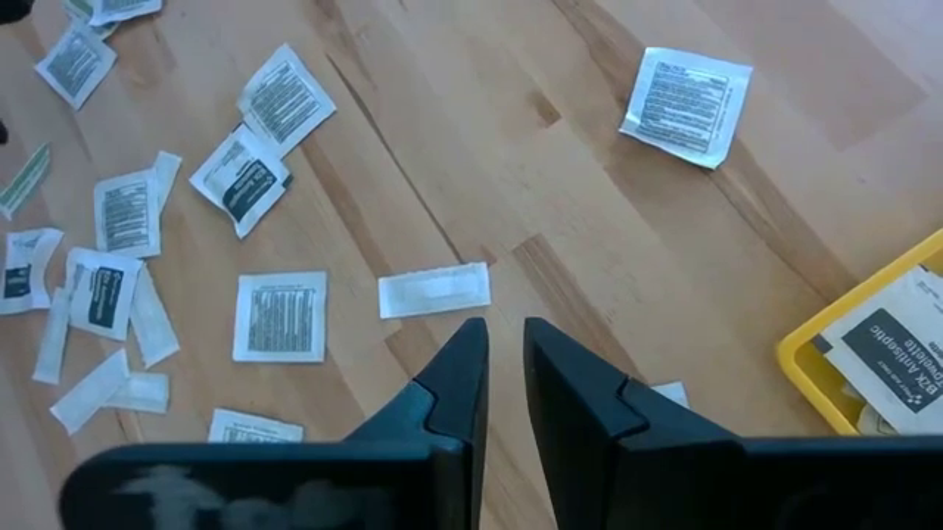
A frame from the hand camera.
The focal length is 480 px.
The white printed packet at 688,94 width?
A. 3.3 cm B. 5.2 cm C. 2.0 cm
B
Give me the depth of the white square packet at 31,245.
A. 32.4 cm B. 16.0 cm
A
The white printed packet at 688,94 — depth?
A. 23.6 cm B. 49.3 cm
A
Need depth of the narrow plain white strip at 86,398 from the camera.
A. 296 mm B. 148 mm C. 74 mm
A
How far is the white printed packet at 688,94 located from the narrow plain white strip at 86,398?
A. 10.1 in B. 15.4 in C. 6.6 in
B
